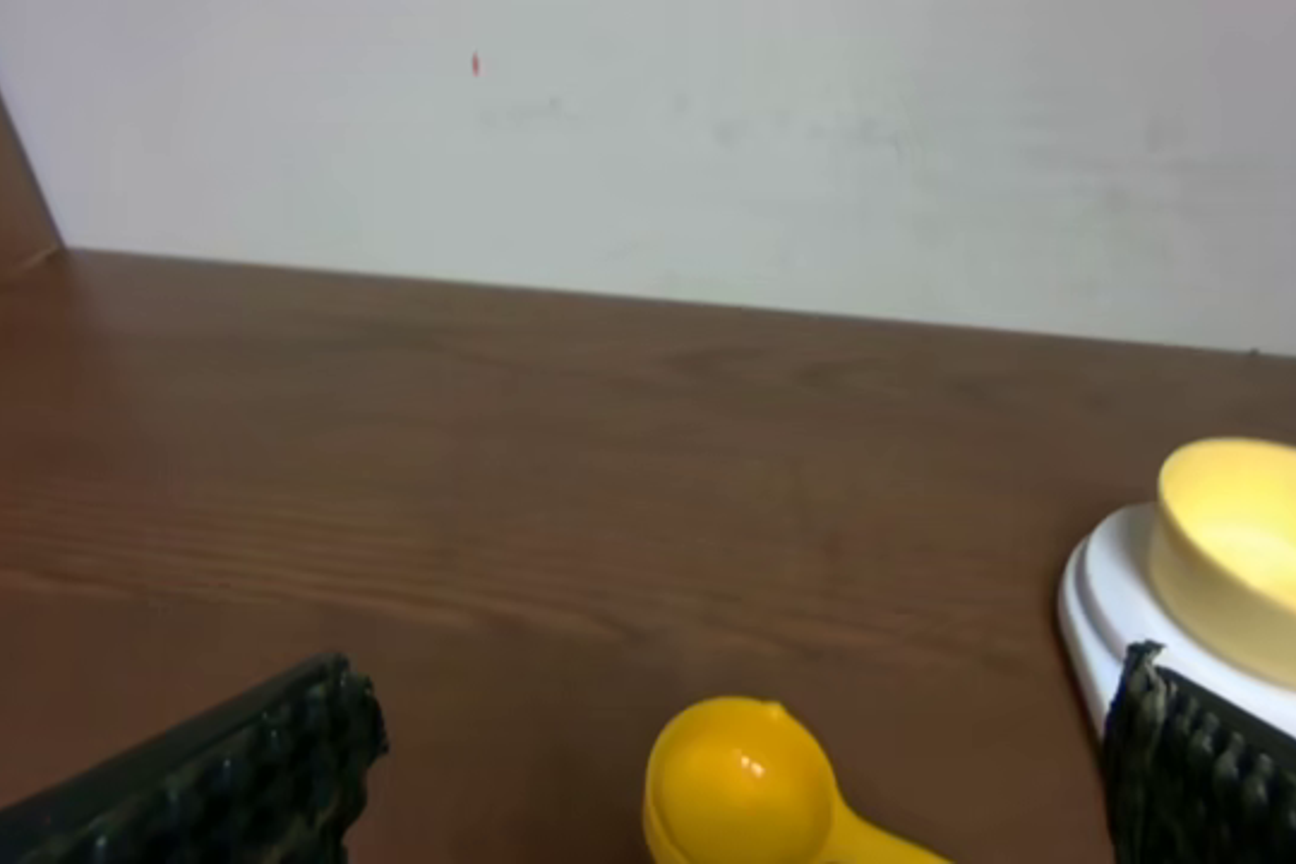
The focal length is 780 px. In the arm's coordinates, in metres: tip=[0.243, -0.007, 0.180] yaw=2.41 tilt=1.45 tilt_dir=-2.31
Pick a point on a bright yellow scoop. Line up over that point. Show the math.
Bright yellow scoop: pixel (745, 802)
Spot straight below the gripper: below the picture
Gap right in the picture ≈ 0.013 m
Gap up in the picture ≈ 0.096 m
Picture right, in the arm's axes = (cos(yaw), sin(yaw)) = (cos(2.41), sin(2.41)) = (-0.744, 0.668)
Picture up, in the arm's axes = (-sin(yaw), cos(yaw)) = (-0.668, -0.744)
Move = gap right · picture right + gap up · picture up = 0.013 · (-0.744, 0.668) + 0.096 · (-0.668, -0.744) = (-0.074, -0.063) m
Goal = tip + move = (0.243, -0.007) + (-0.074, -0.063) = (0.169, -0.070) m
Distance to move = √((-0.074)² + (-0.063)²) = 0.097 m
Lined up before moving (within 0.02 m)? 0.097 ≥ 0.02, so no
